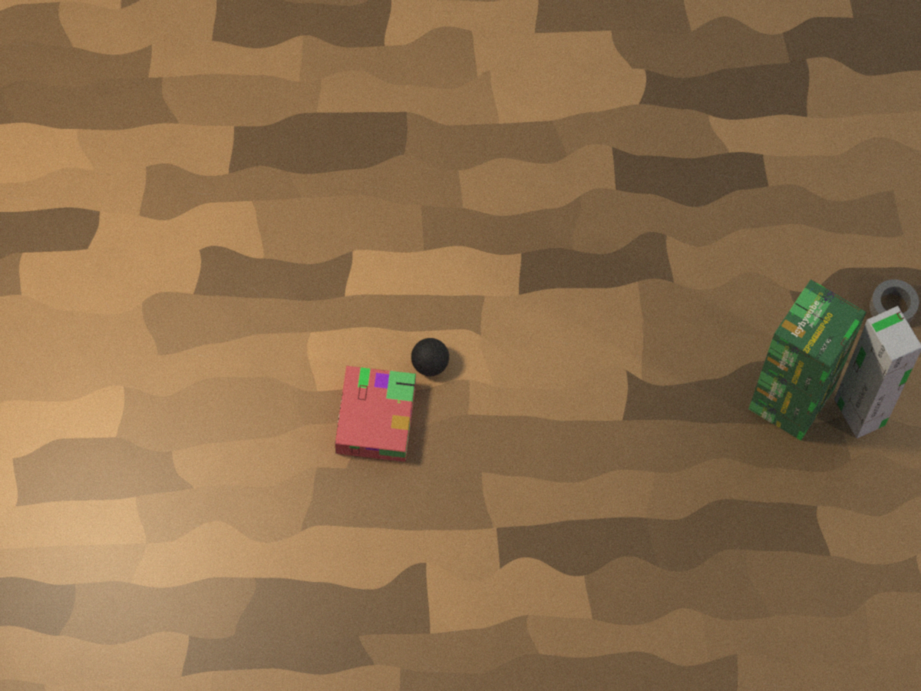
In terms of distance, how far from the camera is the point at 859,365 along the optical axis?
8.162 feet

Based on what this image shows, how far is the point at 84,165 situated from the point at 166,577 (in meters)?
0.474

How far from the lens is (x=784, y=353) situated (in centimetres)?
243.8

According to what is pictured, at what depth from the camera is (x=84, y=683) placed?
8.073ft

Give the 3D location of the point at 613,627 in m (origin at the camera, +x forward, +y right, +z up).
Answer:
(2.496, 0.152, -0.280)

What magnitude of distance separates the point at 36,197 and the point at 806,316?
0.833m

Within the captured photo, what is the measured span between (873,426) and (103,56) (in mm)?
920

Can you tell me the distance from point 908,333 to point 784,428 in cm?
21.8

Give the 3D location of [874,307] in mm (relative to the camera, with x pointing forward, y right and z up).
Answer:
(2622, 432, 40)

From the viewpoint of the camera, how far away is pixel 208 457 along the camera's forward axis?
2558 mm

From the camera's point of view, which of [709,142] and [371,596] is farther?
[709,142]

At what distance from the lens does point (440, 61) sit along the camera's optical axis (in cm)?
274.9

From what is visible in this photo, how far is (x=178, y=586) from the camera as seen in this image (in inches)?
98.53

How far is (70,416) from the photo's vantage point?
2.573 metres

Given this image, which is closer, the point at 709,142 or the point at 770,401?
the point at 770,401

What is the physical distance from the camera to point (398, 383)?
2564 mm
